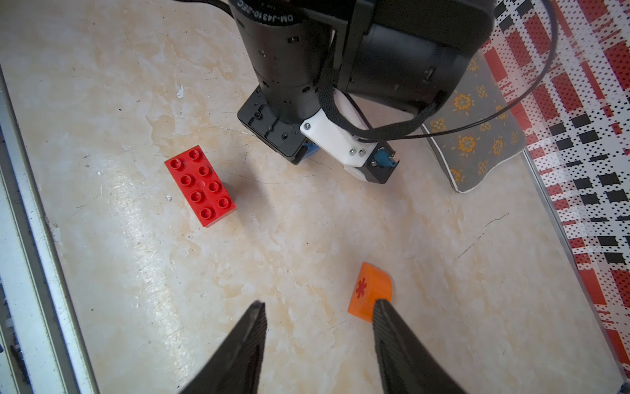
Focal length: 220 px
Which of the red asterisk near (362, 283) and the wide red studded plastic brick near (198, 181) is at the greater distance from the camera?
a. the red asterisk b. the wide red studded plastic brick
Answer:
a
